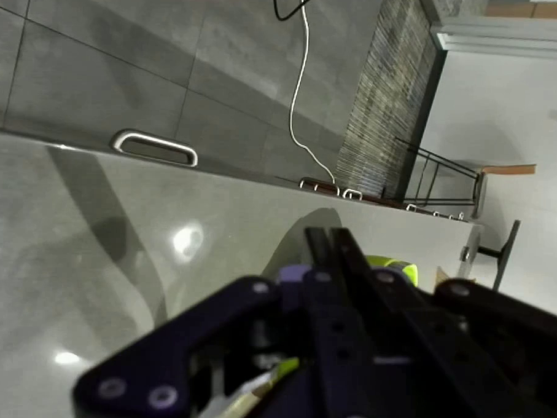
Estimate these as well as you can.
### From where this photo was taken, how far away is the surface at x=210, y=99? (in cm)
In camera coordinates, the surface at x=210, y=99 has a depth of 158.0 cm.

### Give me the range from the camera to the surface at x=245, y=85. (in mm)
From the lens, the surface at x=245, y=85 is about 1734 mm away.

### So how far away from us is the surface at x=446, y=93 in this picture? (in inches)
From the viewpoint of this photo, the surface at x=446, y=93 is 170.0 in away.

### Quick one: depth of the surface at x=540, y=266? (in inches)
The distance between the lens and the surface at x=540, y=266 is 151.6 in.

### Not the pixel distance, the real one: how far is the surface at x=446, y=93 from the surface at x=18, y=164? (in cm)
The surface at x=446, y=93 and the surface at x=18, y=164 are 459.3 cm apart.

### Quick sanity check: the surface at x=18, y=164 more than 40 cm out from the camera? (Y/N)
N

